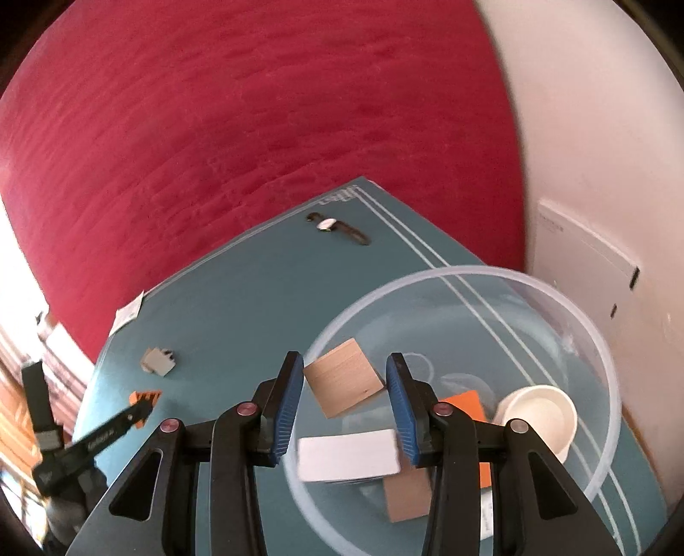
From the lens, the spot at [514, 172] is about 60.9 centimeters away.
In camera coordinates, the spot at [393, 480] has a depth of 12.6 centimeters.
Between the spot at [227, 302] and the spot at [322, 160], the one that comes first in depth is the spot at [227, 302].
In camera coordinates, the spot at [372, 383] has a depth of 10.8 centimeters.
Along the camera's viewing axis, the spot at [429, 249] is 29.5 centimeters out.
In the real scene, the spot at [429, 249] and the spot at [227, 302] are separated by 29.4 centimeters, point to point.
